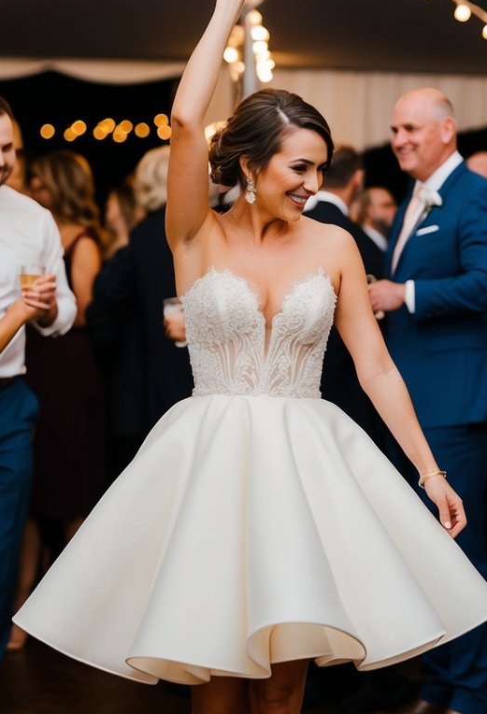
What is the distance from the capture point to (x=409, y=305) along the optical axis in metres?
4.08

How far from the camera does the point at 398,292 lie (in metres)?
4.04

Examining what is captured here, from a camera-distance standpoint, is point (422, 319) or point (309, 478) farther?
point (422, 319)

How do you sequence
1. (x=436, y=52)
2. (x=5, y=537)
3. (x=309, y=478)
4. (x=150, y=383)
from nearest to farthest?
(x=309, y=478) → (x=5, y=537) → (x=150, y=383) → (x=436, y=52)

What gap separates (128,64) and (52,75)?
1977 millimetres

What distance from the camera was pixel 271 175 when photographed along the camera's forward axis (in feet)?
9.03

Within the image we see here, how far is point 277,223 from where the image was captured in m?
2.87

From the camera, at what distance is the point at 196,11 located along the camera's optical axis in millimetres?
7175

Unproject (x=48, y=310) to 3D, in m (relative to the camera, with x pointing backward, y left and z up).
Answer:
(-3.66, 0.49, 0.12)

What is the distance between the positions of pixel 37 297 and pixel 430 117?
4.83ft

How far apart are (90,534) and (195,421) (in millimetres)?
286

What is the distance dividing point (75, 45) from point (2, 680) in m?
4.30

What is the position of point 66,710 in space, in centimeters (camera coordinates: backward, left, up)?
(-438, 54, -107)

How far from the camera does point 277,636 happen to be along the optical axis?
252cm

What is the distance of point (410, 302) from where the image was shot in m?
4.08

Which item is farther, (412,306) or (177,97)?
(412,306)

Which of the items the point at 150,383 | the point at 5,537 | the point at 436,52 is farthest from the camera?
the point at 436,52

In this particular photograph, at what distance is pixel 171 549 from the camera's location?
2520 millimetres

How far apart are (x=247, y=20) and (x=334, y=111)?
373 centimetres

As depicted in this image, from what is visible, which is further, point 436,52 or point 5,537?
point 436,52

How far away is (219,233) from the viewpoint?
282 centimetres

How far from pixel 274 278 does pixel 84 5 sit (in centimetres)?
461

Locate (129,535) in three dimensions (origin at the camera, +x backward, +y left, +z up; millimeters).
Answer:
(-2654, 209, -328)
